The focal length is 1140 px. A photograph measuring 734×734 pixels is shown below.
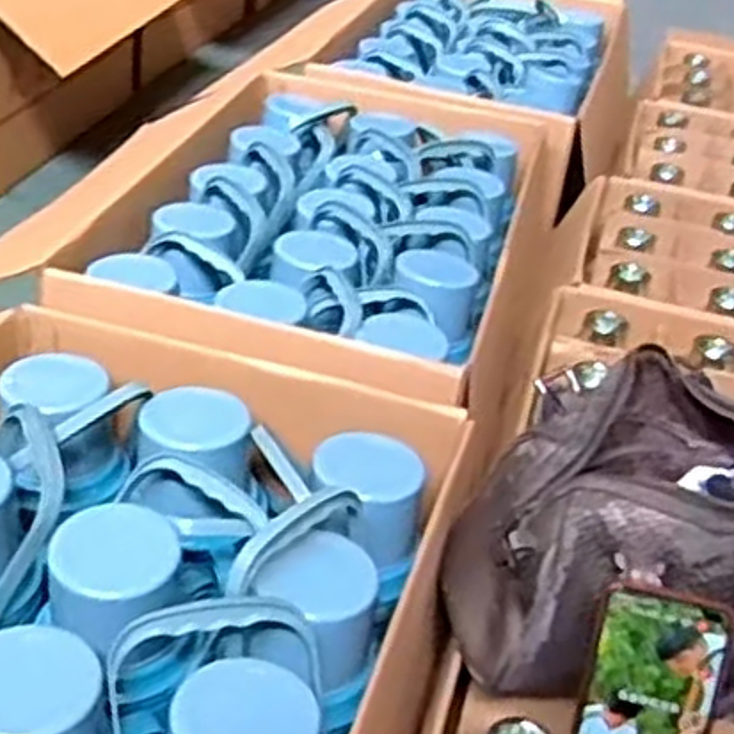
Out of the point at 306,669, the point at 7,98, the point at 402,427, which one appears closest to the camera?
the point at 306,669

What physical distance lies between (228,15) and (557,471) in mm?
2147

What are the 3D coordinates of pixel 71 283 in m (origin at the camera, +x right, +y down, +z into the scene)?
(-0.267, -0.076, 1.025)

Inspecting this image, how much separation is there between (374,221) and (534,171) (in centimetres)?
41.6

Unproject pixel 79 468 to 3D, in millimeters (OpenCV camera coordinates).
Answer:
(-240, 84, 945)

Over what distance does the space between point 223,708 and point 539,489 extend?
253mm

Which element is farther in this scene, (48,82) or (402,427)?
(48,82)

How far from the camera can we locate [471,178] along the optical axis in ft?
4.47

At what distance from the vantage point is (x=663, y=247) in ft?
4.70

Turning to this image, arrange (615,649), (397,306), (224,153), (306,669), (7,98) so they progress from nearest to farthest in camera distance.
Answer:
1. (615,649)
2. (306,669)
3. (397,306)
4. (224,153)
5. (7,98)

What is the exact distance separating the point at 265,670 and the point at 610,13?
1.64m

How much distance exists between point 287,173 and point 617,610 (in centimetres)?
79.0

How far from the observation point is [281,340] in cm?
100.4

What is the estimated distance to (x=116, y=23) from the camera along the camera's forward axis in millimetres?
2108

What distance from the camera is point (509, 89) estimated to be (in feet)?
5.60

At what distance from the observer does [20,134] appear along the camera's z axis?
194.2cm

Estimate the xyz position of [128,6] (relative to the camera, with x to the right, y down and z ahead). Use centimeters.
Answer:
(-44.8, -67.9, 212.5)

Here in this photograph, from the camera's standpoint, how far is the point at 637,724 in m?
0.68

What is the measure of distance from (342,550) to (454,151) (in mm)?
751

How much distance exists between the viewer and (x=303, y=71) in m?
1.59

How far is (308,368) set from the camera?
1.00 m

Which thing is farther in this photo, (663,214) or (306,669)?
(663,214)

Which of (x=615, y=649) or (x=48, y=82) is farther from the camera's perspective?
(x=48, y=82)
